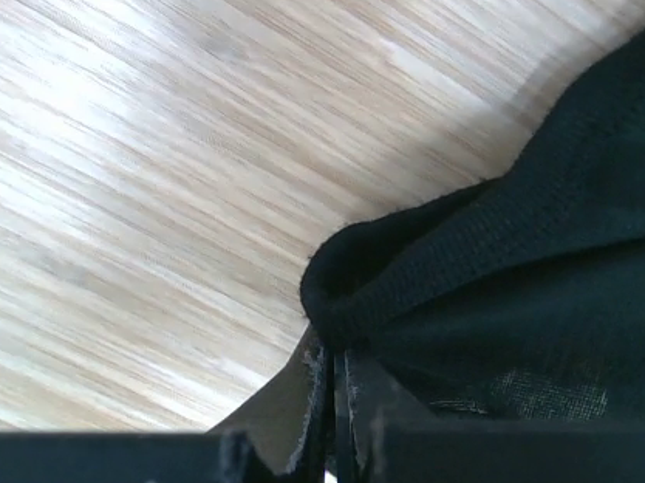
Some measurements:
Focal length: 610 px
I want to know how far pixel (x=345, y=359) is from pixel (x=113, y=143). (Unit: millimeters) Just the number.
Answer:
75
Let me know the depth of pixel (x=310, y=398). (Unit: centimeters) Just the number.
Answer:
9.5
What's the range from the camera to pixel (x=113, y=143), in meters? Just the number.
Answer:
0.145
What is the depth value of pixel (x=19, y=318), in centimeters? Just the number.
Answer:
16.2
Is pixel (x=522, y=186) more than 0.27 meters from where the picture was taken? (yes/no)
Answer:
No
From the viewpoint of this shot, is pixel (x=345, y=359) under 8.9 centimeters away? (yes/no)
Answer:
No
